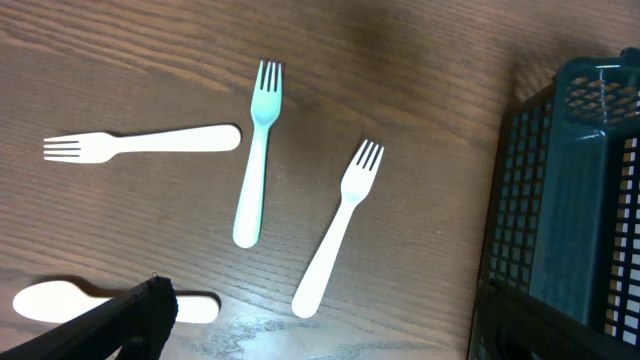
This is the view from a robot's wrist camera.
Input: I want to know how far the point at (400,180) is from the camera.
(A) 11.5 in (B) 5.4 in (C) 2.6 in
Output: (A) 11.5 in
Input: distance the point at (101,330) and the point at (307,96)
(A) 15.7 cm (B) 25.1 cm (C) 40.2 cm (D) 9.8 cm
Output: (B) 25.1 cm
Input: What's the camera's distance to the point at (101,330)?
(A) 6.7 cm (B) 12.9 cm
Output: (A) 6.7 cm
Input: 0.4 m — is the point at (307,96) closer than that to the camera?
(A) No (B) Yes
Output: (B) Yes
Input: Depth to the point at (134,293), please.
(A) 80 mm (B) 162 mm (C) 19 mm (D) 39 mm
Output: (A) 80 mm
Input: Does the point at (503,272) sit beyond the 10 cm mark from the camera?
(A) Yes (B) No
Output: (A) Yes
